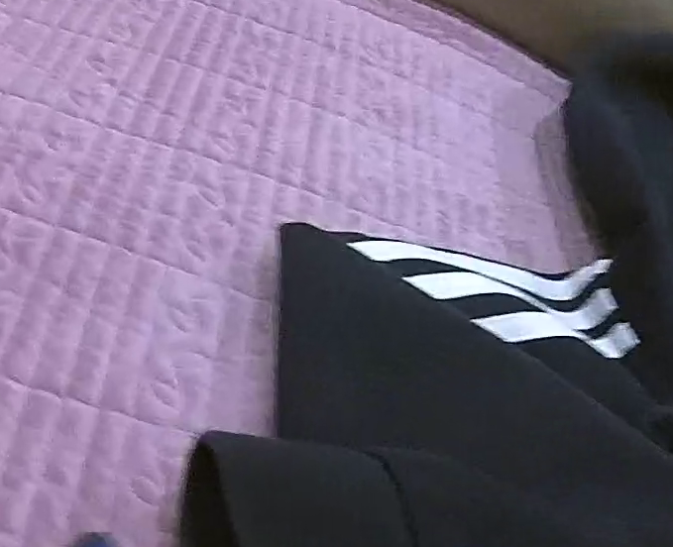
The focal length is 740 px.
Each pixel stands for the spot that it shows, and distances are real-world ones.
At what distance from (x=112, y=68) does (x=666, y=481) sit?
290 millimetres

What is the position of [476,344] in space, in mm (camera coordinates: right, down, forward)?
(48, 24, 252)

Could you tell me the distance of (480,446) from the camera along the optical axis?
233 mm

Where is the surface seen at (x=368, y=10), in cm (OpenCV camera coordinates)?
(2.1, -16.9, 45.6)

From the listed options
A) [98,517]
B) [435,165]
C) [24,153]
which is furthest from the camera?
[435,165]

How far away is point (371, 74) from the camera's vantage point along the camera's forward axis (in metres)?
0.41

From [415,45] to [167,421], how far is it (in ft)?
1.03

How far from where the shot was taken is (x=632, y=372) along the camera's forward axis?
29.9 centimetres

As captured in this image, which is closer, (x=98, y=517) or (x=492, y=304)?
(x=98, y=517)

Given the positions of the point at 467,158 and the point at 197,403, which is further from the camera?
the point at 467,158

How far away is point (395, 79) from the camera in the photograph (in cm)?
41.5

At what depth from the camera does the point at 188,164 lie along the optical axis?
0.30 m

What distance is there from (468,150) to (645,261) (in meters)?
0.12

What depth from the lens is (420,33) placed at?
18.12 inches

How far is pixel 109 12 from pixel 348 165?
0.481ft

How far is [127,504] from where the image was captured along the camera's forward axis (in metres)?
0.20

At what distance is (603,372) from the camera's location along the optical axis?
28.0 centimetres

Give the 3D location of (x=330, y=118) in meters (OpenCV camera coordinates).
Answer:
(-0.003, -0.077, 0.363)

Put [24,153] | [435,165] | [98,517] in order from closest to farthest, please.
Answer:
[98,517] < [24,153] < [435,165]

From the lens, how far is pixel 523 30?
1.579 feet

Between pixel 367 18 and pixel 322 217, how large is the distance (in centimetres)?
19.1

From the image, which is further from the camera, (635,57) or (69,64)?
(635,57)

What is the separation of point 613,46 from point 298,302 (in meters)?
0.31
